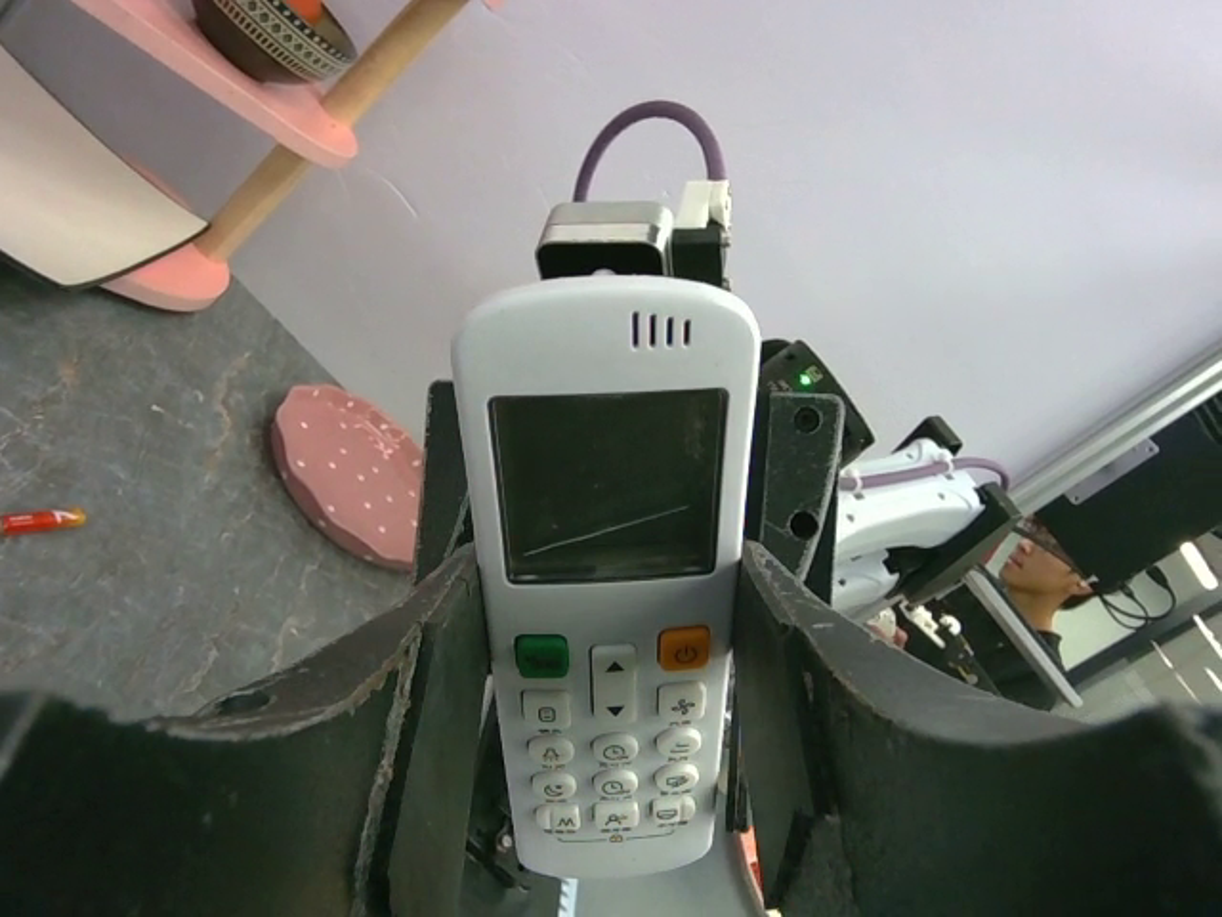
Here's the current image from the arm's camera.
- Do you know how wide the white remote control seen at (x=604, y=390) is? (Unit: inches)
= 1.7
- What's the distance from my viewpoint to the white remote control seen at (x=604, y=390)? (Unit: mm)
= 114
